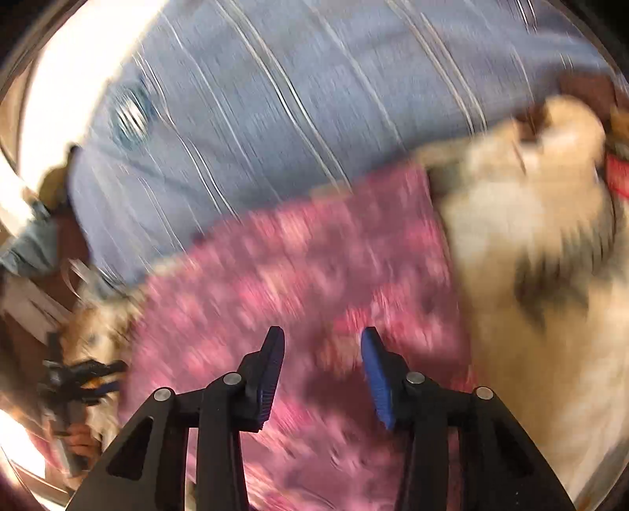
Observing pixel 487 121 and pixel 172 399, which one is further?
pixel 487 121

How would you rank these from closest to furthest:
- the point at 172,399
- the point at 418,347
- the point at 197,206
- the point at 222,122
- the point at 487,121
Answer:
1. the point at 172,399
2. the point at 418,347
3. the point at 487,121
4. the point at 222,122
5. the point at 197,206

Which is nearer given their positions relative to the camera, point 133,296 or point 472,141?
point 472,141

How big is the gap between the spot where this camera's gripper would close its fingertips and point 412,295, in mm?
60

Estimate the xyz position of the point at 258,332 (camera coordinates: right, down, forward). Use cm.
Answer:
(-4.8, 5.3, 18.8)

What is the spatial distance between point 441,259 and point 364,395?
9.5cm

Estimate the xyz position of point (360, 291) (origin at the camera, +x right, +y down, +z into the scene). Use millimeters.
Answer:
(29, 16, 160)

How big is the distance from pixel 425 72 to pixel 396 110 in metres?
0.053

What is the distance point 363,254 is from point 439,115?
0.522 ft

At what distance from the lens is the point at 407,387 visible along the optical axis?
6.9 cm

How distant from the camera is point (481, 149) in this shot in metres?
0.156

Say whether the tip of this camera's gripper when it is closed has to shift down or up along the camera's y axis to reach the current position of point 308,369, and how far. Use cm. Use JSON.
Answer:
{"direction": "down", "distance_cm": 2.9}

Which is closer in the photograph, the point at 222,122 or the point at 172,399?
the point at 172,399

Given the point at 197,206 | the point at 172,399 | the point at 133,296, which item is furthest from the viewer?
the point at 133,296

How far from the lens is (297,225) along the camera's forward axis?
22.6 centimetres

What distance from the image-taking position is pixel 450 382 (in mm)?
95

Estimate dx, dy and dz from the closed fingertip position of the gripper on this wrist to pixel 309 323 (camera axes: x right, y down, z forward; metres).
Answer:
(-0.006, 0.003, 0.038)

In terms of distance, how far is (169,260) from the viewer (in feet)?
1.209

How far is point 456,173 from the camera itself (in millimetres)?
168

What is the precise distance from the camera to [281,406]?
13.6 centimetres

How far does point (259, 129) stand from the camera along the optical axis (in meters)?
0.232

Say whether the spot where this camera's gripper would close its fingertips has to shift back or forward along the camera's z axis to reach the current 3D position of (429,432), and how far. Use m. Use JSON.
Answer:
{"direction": "back", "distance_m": 0.081}

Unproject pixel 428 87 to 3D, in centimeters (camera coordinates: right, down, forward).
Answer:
(10.6, -17.1, 16.3)

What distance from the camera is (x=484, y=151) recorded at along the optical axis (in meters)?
0.153

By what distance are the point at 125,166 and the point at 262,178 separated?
10.88 inches

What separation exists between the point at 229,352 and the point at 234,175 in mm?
203

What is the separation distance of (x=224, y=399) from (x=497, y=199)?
0.638 feet
